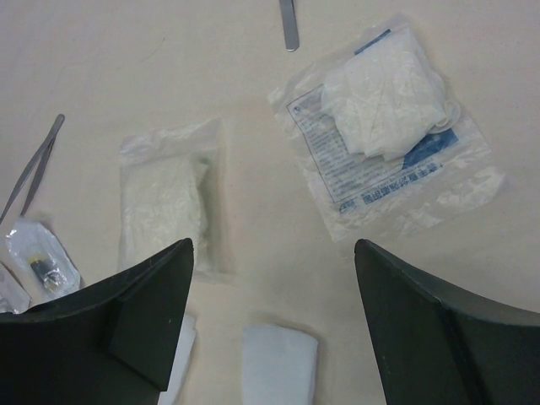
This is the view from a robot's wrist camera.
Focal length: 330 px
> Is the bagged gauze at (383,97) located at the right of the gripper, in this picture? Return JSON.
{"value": true}
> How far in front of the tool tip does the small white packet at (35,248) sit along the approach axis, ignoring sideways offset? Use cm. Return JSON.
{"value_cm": 9.9}
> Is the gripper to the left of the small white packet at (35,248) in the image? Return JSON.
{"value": false}
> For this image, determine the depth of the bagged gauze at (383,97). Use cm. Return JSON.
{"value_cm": 19.8}
